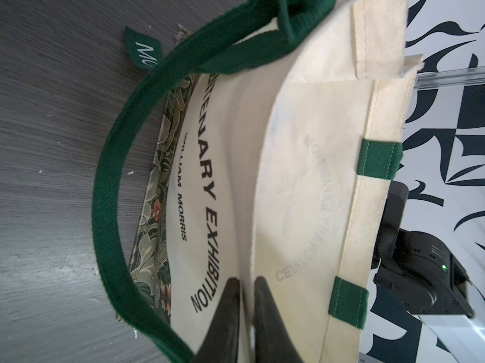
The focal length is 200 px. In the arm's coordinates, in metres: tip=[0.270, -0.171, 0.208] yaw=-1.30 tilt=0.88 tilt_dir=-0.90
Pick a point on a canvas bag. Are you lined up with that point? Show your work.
Canvas bag: pixel (291, 135)
Where the gripper would land if lowered vertically: (213, 274)
Gap right in the picture ~ 0.177 m
Gap up in the picture ~ 0.071 m
Picture right, in the arm's axes = (cos(yaw), sin(yaw)) = (cos(-1.30), sin(-1.30)) = (0.267, -0.964)
Picture up, in the arm's axes = (-sin(yaw), cos(yaw)) = (0.964, 0.267)
Move = gap right * picture right + gap up * picture up = 0.177 * (0.267, -0.964) + 0.071 * (0.964, 0.267) = (0.116, -0.152) m
Goal = tip + move = (0.270, -0.171) + (0.116, -0.152) = (0.386, -0.323) m
Length of the move = sqrt(0.116**2 + (-0.152)**2) = 0.191 m
Lined up (within 0.02 m)? 0.191 >= 0.02, so no
